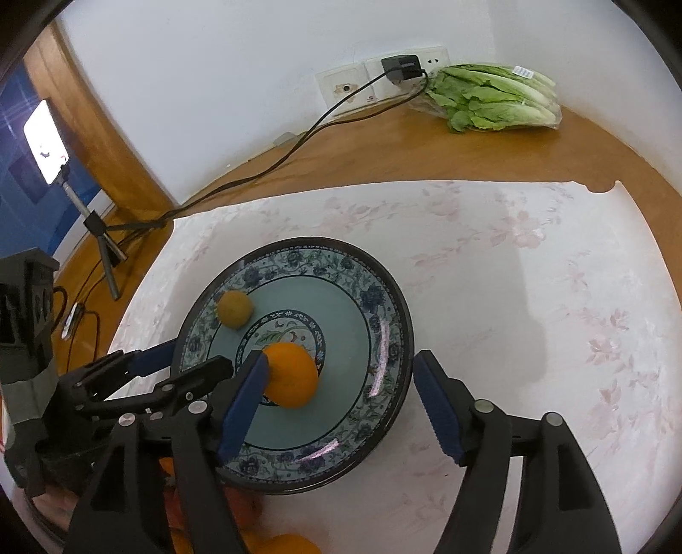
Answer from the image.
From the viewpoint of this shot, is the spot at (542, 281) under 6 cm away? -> No.
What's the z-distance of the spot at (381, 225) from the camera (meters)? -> Estimated at 0.205 m.
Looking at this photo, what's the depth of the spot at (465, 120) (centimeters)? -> Roughly 26.4 cm.
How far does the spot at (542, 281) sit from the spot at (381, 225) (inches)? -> They're about 5.1 in apart.
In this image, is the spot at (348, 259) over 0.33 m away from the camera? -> No.
